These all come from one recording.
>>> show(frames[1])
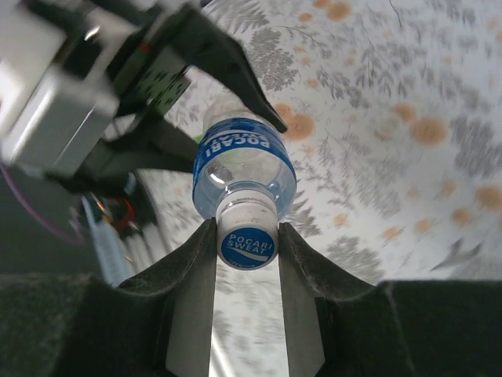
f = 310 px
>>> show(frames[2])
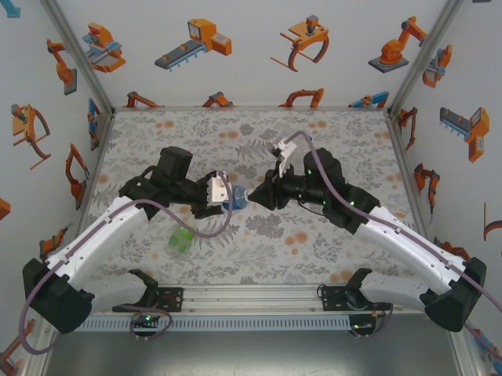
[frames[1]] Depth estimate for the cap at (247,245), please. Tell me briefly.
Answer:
Around 108mm.
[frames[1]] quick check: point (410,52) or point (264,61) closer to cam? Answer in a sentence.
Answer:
I'd say point (410,52).
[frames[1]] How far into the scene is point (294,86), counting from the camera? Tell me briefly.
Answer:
Looks like 490mm.
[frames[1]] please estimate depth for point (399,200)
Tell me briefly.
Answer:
Somewhere near 382mm.
